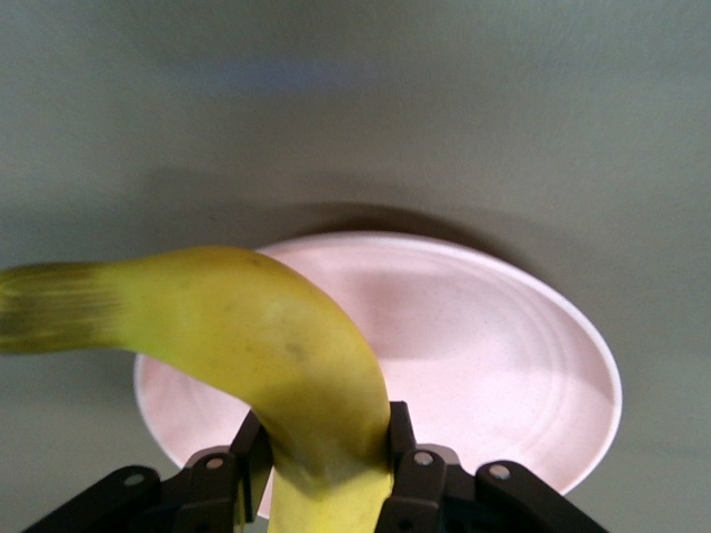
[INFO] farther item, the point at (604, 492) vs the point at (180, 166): The point at (604, 492)
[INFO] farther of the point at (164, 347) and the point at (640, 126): The point at (640, 126)
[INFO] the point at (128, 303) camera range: 9.9 cm
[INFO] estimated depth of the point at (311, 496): 12.1 cm
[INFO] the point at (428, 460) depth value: 11.5 cm
